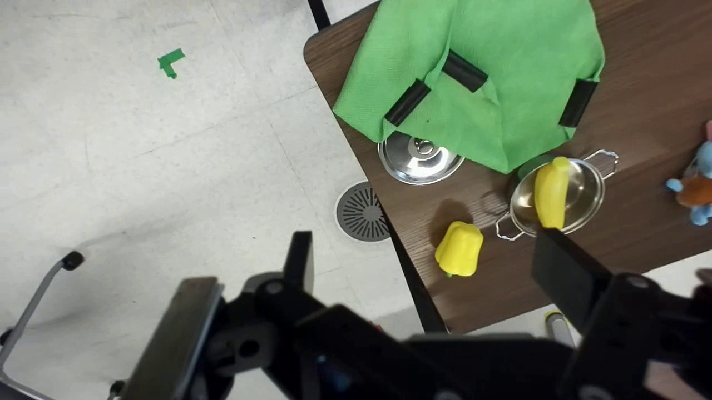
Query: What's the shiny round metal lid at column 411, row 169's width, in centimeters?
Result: 5.3 cm.
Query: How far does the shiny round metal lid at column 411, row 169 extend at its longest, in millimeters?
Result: 90 mm.
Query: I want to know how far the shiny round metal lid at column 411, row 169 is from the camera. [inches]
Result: 18.0 in.
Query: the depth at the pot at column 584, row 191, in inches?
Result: 18.5 in.
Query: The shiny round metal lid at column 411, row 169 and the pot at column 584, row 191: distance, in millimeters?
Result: 202 mm.
